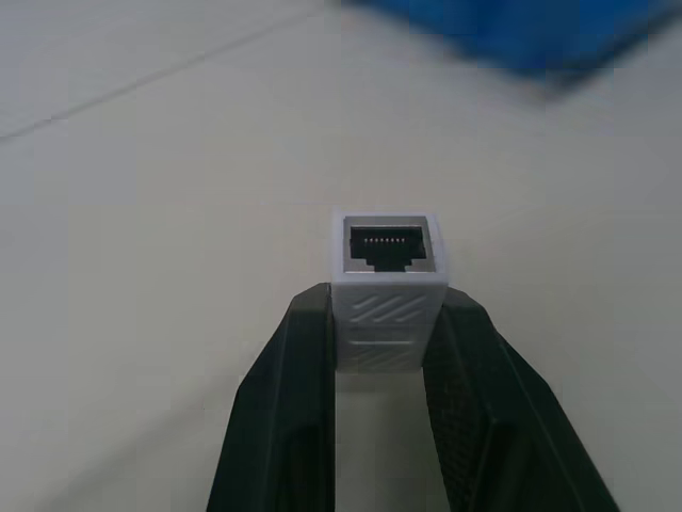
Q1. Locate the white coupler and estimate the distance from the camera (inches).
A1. (390, 260), 3.1 in

